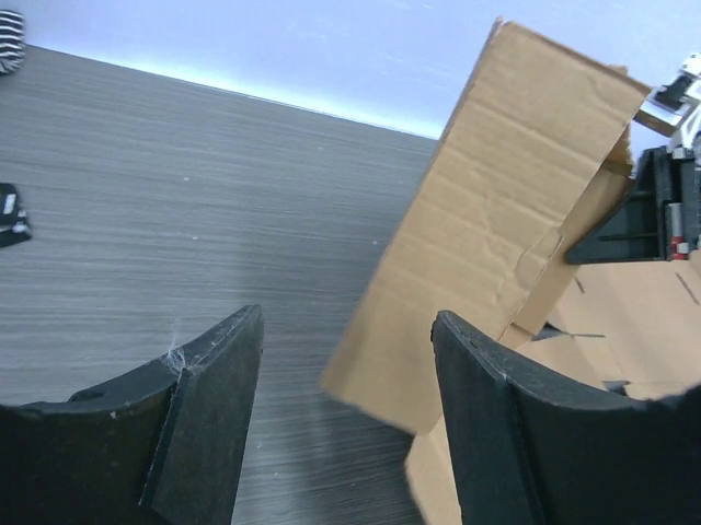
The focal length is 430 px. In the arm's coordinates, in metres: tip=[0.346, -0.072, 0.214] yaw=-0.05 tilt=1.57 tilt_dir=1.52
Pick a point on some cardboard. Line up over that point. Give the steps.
Cardboard: pixel (541, 114)
Going straight down, the gripper lands at: (234, 458)
Gap right in the picture ~ 0.051 m
Gap up in the picture ~ 0.063 m
Picture right, in the arm's axes = (cos(yaw), sin(yaw)) = (cos(-0.05), sin(-0.05)) = (0.999, -0.050)
Picture up, in the arm's axes = (-sin(yaw), cos(yaw)) = (0.050, 0.999)
Move = gap right * picture right + gap up * picture up = 0.051 * (0.999, -0.050) + 0.063 * (0.050, 0.999) = (0.054, 0.060) m
Goal = tip + move = (0.346, -0.072) + (0.054, 0.060) = (0.400, -0.012) m
Length of the move = sqrt(0.054**2 + 0.060**2) = 0.081 m
Lined up to begin with (within 0.02 m)? 0.081 >= 0.02, so no
